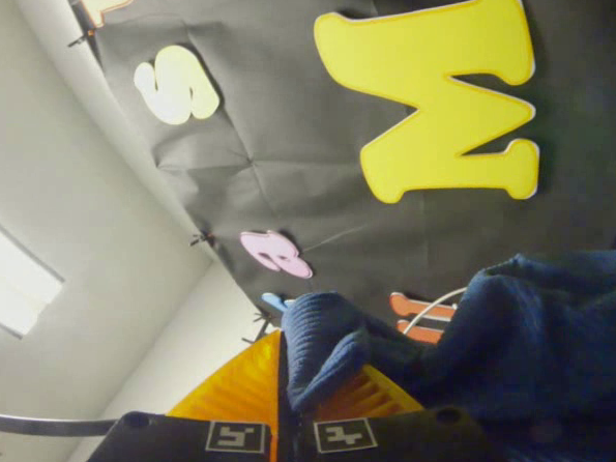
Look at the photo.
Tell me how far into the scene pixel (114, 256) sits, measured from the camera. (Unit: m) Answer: 1.692
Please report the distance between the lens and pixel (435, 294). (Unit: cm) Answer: 70.1
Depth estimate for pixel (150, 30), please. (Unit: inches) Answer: 20.5
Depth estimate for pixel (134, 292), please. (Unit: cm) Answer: 184.5
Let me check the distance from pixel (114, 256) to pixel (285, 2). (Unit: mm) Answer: 1799
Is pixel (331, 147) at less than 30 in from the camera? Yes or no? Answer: Yes.
